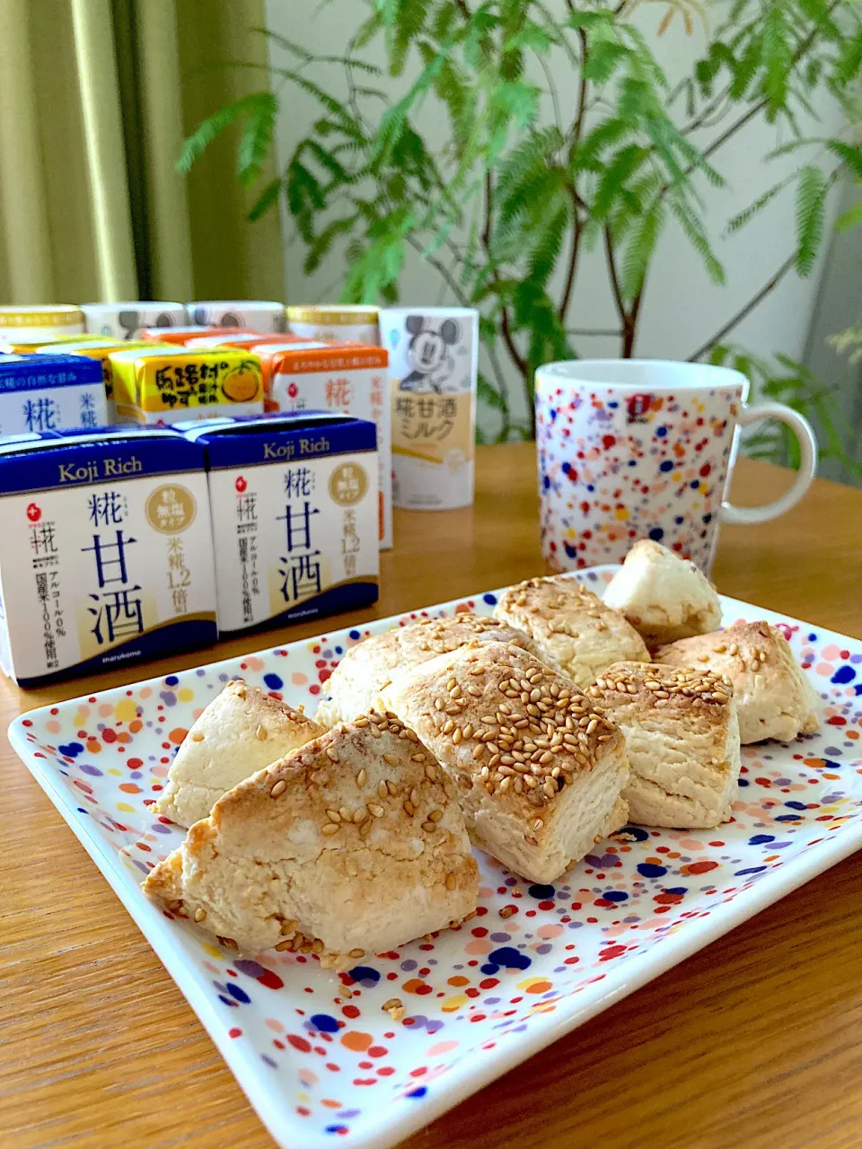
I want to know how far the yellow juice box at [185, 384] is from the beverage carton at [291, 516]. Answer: approx 2.6 inches
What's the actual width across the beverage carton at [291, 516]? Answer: Something like 2.4 inches.
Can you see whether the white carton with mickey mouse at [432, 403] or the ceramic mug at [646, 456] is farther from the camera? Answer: I think the white carton with mickey mouse.
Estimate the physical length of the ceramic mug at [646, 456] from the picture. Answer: About 4.3 inches.
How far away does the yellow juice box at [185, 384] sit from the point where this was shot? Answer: 19.6 inches from the camera.
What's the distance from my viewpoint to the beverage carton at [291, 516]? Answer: It's roughly 19.2 inches from the lens.
